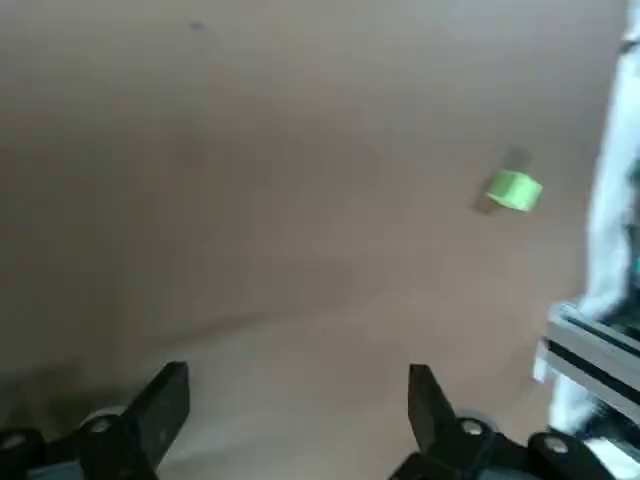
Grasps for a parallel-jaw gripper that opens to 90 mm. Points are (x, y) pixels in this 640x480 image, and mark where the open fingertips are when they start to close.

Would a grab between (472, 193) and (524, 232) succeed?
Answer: No

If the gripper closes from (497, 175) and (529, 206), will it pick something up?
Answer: Yes

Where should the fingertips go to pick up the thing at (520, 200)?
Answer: [[492, 178], [531, 206]]

